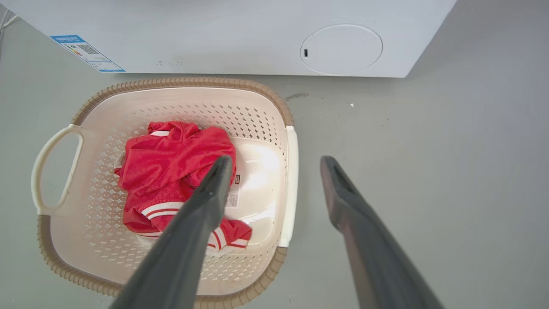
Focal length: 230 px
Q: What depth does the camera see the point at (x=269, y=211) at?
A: About 363 mm
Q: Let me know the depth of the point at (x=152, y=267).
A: About 61 mm
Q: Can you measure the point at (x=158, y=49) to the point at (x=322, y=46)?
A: About 274 mm
